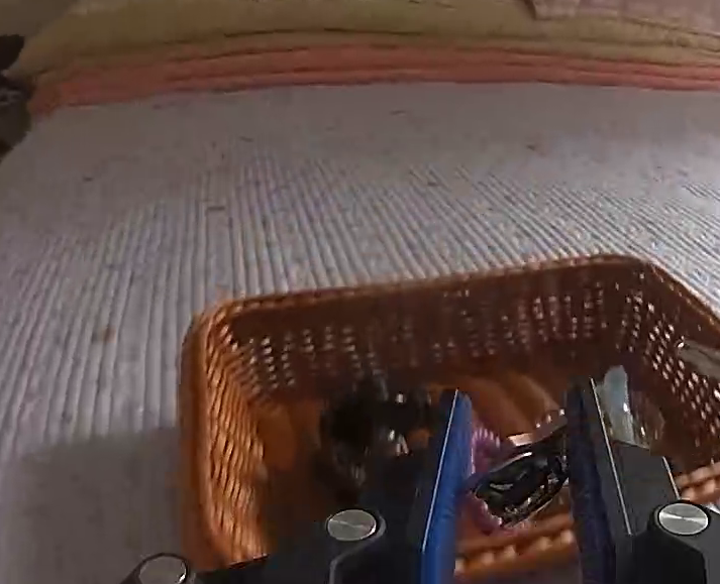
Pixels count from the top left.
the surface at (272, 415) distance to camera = 13.4 inches
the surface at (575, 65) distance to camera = 45.0 inches
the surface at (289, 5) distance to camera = 39.7 inches
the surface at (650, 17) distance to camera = 45.3 inches
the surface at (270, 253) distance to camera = 20.6 inches
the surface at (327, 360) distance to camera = 14.0 inches
